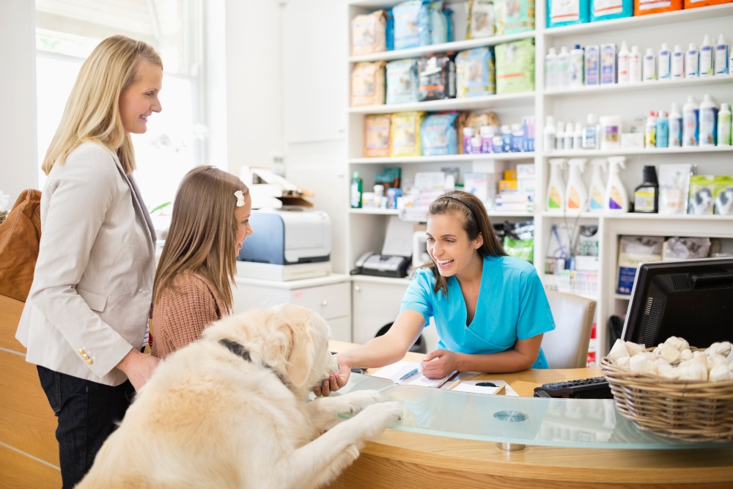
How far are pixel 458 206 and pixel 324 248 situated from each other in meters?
2.11

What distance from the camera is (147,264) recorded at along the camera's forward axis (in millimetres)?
1578

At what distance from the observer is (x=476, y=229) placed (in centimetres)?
225

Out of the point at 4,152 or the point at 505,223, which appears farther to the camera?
the point at 505,223

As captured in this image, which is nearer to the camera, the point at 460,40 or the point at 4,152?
the point at 4,152

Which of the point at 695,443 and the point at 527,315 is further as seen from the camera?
the point at 527,315

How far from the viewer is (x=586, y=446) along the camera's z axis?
3.59ft

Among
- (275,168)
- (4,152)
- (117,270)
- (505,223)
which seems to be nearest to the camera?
(117,270)

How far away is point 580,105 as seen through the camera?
3.71 metres

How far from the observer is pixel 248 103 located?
15.3ft

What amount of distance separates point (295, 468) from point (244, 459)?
0.09 m

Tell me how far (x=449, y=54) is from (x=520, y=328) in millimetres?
2436

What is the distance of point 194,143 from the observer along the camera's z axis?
4.57 m

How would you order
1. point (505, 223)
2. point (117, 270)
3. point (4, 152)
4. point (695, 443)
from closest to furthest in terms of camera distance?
point (695, 443) < point (117, 270) < point (4, 152) < point (505, 223)

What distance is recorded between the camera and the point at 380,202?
4336 millimetres

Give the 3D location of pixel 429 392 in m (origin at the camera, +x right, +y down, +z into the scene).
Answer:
(0.15, 0.34, 1.38)

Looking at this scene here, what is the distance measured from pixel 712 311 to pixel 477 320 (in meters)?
0.86

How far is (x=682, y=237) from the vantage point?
133 inches

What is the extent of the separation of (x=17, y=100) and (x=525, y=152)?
2986mm

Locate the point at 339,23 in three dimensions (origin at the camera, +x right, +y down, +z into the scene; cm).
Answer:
(-20, -168, 452)

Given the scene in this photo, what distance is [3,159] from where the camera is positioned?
3.31m

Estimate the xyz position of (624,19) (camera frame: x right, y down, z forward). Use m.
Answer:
(1.43, -1.25, 3.32)

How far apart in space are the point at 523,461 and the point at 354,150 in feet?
11.6
